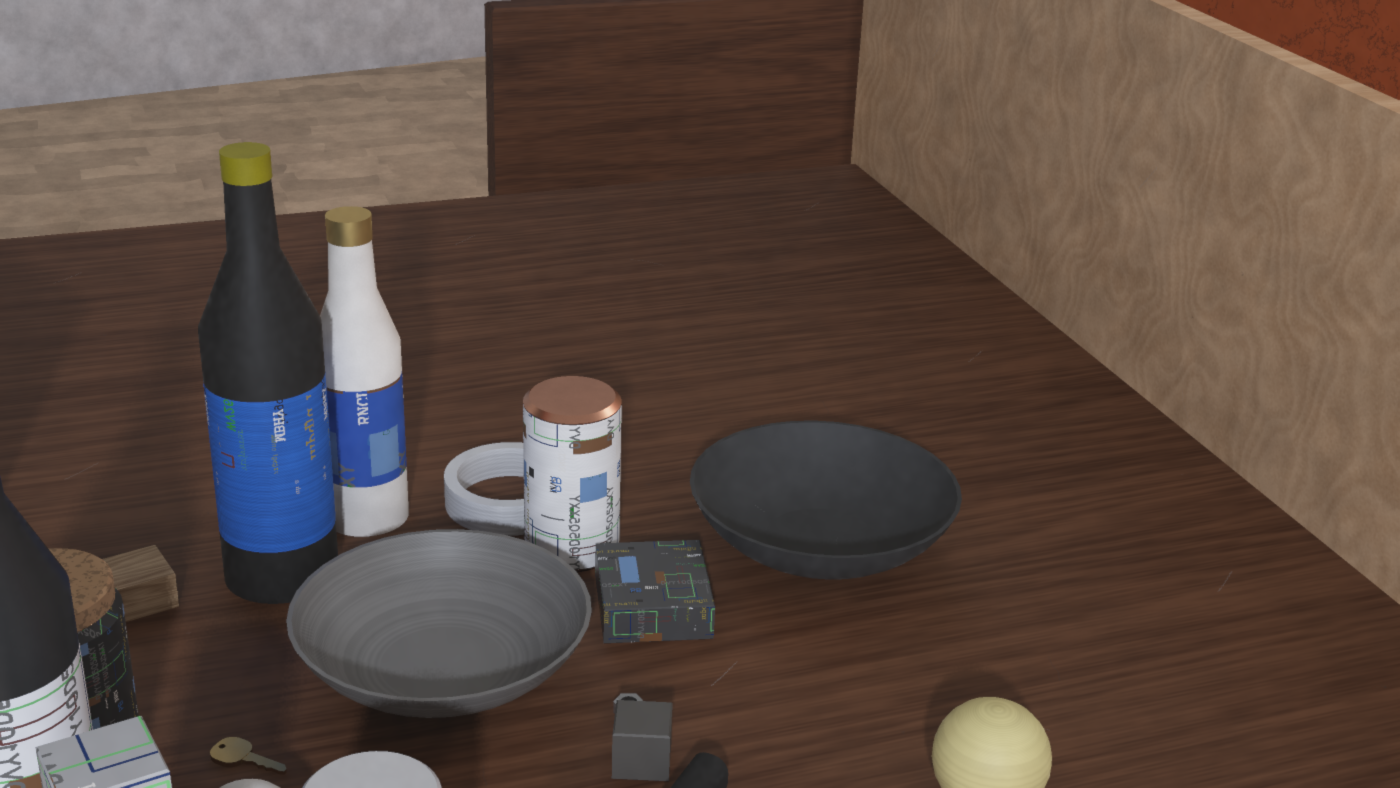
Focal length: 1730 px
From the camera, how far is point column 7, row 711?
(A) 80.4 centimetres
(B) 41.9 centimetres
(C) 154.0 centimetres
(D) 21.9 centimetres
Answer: A
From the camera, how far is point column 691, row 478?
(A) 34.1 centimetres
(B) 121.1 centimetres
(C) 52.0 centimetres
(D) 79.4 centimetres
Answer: B
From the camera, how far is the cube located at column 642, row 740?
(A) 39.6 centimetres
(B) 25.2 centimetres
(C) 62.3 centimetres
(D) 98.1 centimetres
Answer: D
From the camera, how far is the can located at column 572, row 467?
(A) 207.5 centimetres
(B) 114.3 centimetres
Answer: B
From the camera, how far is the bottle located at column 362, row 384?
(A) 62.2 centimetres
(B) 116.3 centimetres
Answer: B
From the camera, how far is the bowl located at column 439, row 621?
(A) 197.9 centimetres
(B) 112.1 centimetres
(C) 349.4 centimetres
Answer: B
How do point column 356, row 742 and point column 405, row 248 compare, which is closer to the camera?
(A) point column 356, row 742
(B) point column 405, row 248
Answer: A
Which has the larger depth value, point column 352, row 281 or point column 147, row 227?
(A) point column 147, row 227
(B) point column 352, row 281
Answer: A
